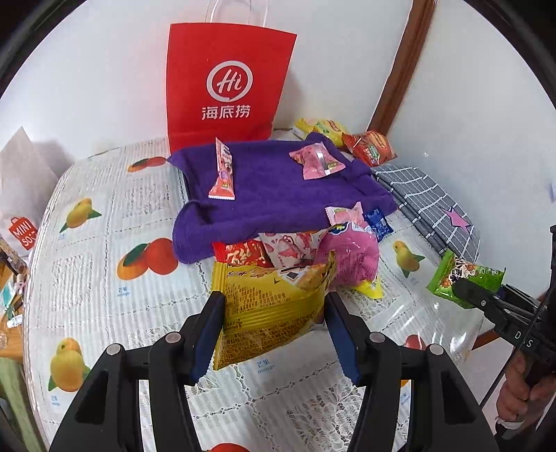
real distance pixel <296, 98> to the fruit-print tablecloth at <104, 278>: 23.4 in
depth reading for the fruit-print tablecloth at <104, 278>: 7.6 in
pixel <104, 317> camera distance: 6.5 in
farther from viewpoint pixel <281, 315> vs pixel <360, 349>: pixel <281, 315>
